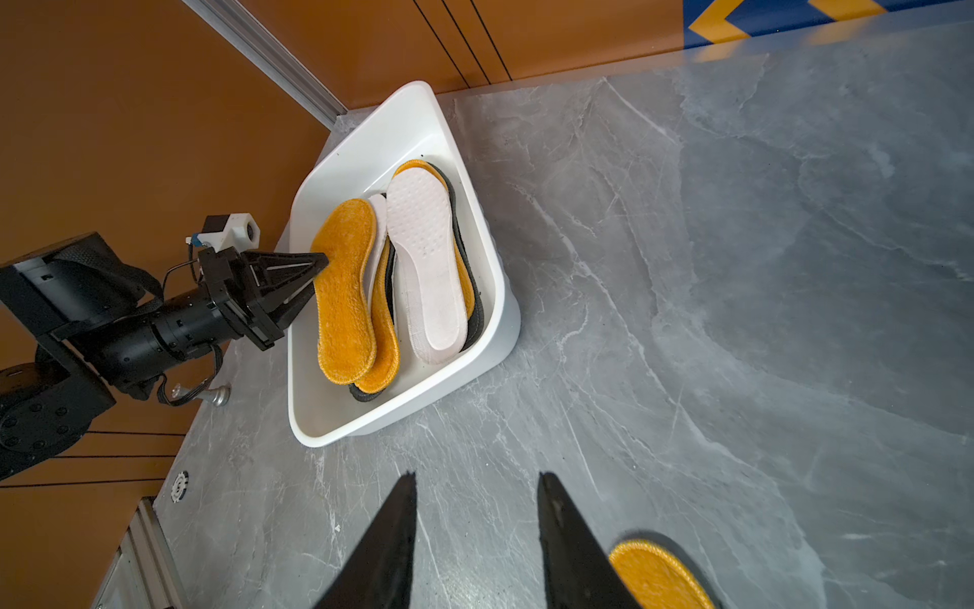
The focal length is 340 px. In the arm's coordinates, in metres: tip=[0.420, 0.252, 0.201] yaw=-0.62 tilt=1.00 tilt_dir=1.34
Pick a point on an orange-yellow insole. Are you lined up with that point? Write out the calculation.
Orange-yellow insole: pixel (346, 235)
Spot straight below the gripper: (611, 478)
Gap right in the image: about -0.264 m
Gap up in the image: about 0.244 m
Image right, in the arm's axes = (cos(yaw), sin(yaw)) = (cos(-0.62), sin(-0.62)) = (0.814, -0.581)
Image up, in the arm's axes = (-sin(yaw), cos(yaw)) = (0.581, 0.814)
Move = gap right * image right + gap up * image up = -0.264 * (0.814, -0.581) + 0.244 * (0.581, 0.814) = (-0.073, 0.352) m
Goal = tip + move = (0.420, 0.252) + (-0.073, 0.352) = (0.347, 0.604) m
Distance to move = sqrt((-0.073)^2 + 0.352^2) = 0.359 m
Lined up (within 0.02 m)? 0.359 >= 0.02, so no
